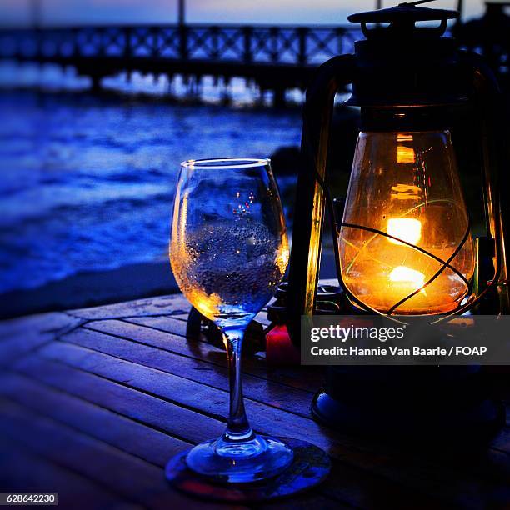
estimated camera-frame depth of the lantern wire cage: 884 millimetres
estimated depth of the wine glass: 791 millimetres
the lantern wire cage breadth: 117 millimetres
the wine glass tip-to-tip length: 203 millimetres
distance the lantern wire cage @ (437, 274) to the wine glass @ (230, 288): 172 millimetres
